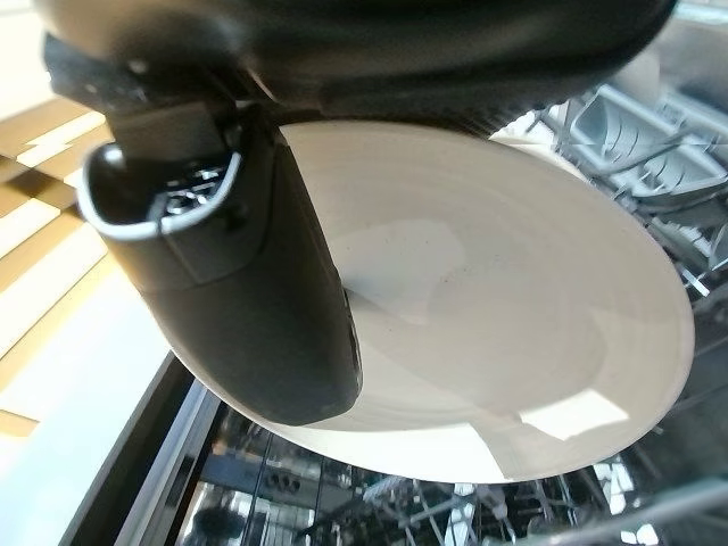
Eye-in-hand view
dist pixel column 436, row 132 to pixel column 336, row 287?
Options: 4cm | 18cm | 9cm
4cm
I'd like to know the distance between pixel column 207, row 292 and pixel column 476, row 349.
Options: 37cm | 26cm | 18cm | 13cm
13cm
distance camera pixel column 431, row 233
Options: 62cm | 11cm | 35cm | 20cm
11cm
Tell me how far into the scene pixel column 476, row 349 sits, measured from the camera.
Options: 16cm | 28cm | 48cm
16cm
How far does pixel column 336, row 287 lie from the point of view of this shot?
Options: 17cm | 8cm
8cm
